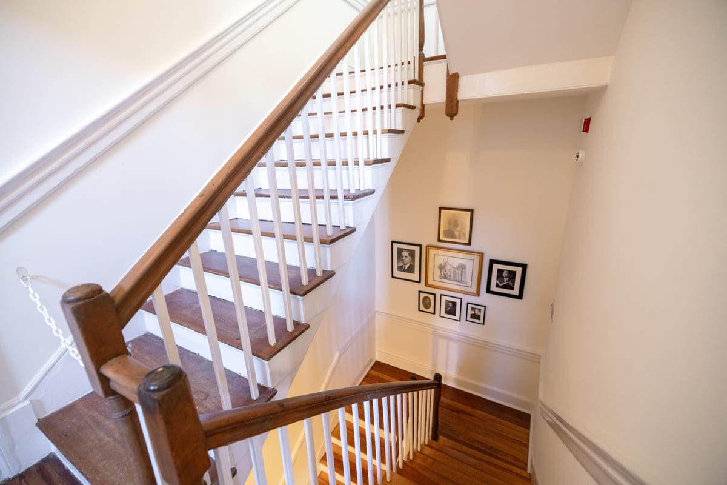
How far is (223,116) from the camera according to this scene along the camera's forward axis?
180 cm

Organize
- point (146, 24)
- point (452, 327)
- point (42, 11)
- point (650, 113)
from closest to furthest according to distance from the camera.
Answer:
1. point (650, 113)
2. point (42, 11)
3. point (146, 24)
4. point (452, 327)

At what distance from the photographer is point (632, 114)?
1.03 metres

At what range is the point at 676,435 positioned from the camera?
687 millimetres

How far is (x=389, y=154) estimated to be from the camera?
179cm

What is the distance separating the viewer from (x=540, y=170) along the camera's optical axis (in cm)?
246

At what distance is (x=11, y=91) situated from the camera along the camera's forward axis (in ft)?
3.57

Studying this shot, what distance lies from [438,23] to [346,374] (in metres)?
3.54

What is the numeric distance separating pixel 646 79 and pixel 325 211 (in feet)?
4.26

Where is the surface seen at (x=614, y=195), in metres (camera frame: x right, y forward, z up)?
(0.99, 1.13, 0.19)

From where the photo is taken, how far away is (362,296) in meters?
3.35

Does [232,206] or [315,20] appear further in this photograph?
[315,20]

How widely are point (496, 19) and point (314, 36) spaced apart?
1.64m

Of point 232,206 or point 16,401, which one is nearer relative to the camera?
point 16,401

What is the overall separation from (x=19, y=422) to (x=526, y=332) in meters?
3.42

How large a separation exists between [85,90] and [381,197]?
2539 mm

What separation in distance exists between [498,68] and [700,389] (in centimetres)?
173

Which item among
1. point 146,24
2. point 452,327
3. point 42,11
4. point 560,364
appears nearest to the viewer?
point 42,11

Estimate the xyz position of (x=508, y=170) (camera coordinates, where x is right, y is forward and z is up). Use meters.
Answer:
(1.32, 2.59, 0.66)

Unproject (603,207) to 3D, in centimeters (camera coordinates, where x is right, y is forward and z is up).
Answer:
(106, 126, 16)

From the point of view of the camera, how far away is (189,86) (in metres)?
1.61

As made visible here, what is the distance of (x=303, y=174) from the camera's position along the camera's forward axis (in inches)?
68.7

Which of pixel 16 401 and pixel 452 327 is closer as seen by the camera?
pixel 16 401
